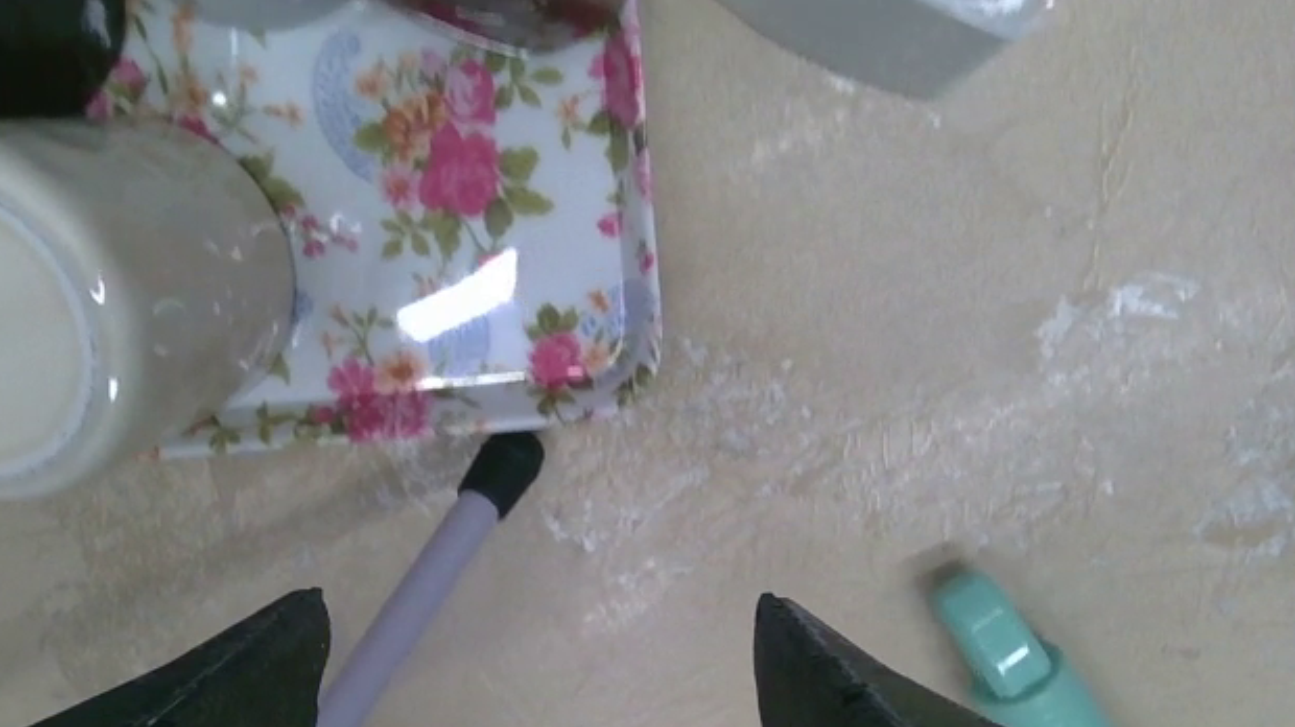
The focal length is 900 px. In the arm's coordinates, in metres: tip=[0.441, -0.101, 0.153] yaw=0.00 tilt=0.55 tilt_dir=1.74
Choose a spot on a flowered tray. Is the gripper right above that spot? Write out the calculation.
Flowered tray: at (441, 153)
Where the gripper would land: (605, 412)
Gap right in the picture: about -0.047 m
Gap up in the picture: about 0.076 m
Picture right, in the arm's axes = (cos(yaw), sin(yaw)) = (cos(0.00), sin(0.00)) = (1.000, 0.000)
Picture up, in the arm's axes = (-sin(yaw), cos(yaw)) = (0.000, 1.000)
Move = gap right * picture right + gap up * picture up = -0.047 * (1.000, 0.000) + 0.076 * (0.000, 1.000) = (-0.047, 0.076) m
Goal = tip + move = (0.441, -0.101) + (-0.047, 0.076) = (0.394, -0.025) m
Distance to move = sqrt((-0.047)^2 + 0.076^2) = 0.089 m
Lined up (within 0.02 m)? 0.089 >= 0.02, so no
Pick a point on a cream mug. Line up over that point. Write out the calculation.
Cream mug: at (30, 268)
Where the gripper would land: (605, 412)
Gap right in the picture: about -0.114 m
Gap up in the picture: about 0.051 m
Picture right, in the arm's axes = (cos(yaw), sin(yaw)) = (cos(0.00), sin(0.00)) = (1.000, 0.000)
Picture up, in the arm's axes = (-sin(yaw), cos(yaw)) = (0.000, 1.000)
Move = gap right * picture right + gap up * picture up = -0.114 * (1.000, 0.000) + 0.051 * (0.000, 1.000) = (-0.114, 0.051) m
Goal = tip + move = (0.441, -0.101) + (-0.114, 0.051) = (0.327, -0.050) m
Distance to move = sqrt((-0.114)^2 + 0.051^2) = 0.125 m
Lined up before moving (within 0.02 m)? 0.125 >= 0.02, so no
